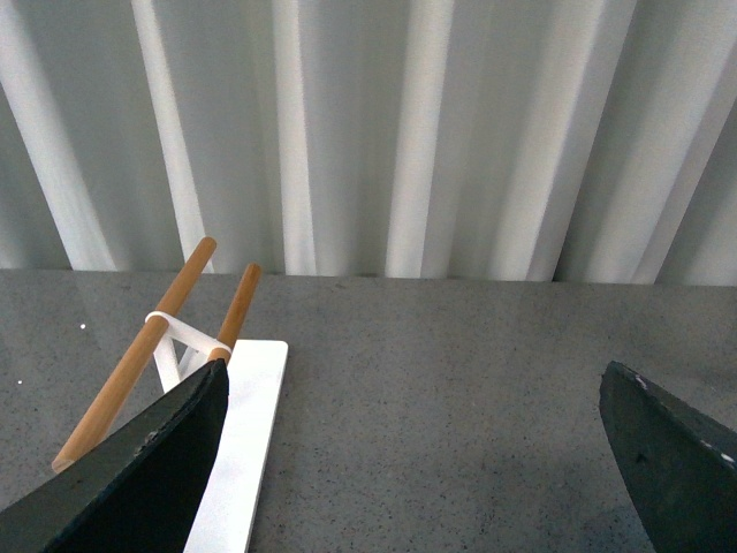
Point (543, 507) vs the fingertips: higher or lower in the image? Lower
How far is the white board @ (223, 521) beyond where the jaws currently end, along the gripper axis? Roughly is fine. About 5 in
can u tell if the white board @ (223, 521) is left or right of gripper Left
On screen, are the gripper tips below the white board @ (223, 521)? No
